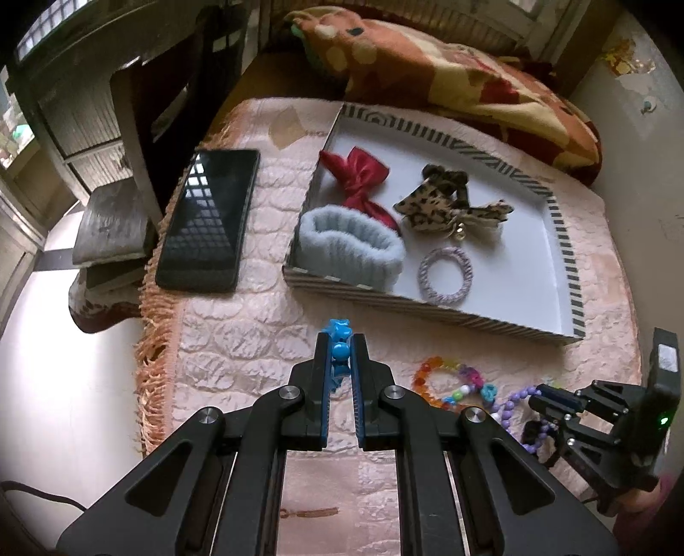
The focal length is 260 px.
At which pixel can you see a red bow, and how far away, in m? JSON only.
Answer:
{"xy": [357, 180], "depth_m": 0.233}

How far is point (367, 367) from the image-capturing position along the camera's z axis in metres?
0.093

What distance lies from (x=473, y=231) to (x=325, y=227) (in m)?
0.164

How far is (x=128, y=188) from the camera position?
1.649ft

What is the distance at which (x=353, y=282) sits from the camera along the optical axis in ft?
0.600

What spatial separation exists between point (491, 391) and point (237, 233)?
0.840 feet

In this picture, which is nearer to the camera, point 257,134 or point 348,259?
point 348,259

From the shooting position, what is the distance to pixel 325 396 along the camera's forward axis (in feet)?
0.254

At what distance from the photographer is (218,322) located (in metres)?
0.182

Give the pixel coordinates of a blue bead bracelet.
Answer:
(339,352)

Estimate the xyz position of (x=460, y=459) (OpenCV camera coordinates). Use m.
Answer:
(0.034, 0.050, 0.055)

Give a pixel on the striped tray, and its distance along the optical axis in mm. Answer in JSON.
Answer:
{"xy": [426, 306], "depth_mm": 182}

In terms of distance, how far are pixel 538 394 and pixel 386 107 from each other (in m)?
0.371

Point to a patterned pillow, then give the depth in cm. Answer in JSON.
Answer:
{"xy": [448, 72], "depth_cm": 24.4}

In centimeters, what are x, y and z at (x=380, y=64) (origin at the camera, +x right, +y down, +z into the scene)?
(5.1, -26.3, 24.1)

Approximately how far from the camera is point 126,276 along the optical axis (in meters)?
0.485

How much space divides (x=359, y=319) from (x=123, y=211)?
65.0 centimetres

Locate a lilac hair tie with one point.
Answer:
(443,276)

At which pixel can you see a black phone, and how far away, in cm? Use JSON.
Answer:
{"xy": [205, 217], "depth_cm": 20.8}

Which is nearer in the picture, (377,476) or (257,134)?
(377,476)

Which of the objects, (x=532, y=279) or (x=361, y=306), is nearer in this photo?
(x=361, y=306)

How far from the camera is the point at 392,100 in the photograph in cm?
29.1

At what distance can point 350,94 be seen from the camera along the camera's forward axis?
0.957 feet
